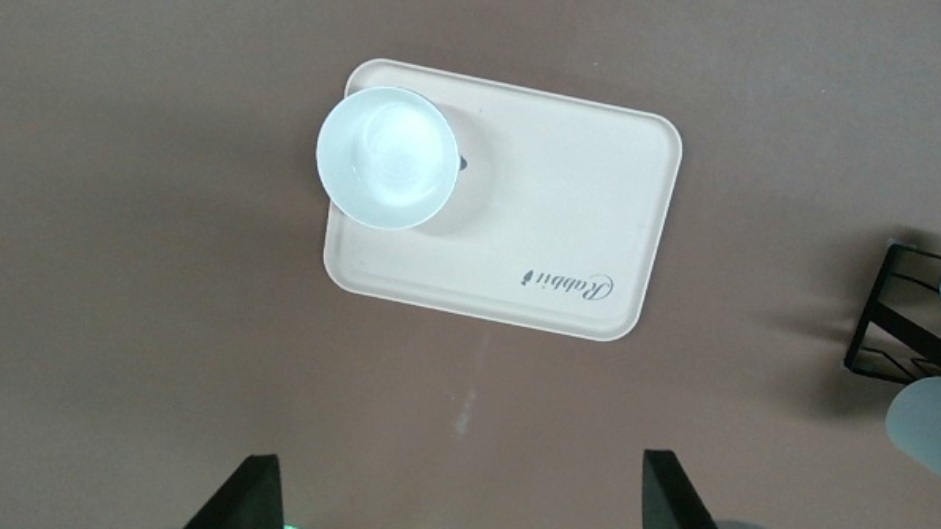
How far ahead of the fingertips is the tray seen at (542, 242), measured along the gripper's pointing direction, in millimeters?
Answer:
Still 416 mm.
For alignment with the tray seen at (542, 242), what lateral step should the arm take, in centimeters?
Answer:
Just about 4.6 cm to the right.
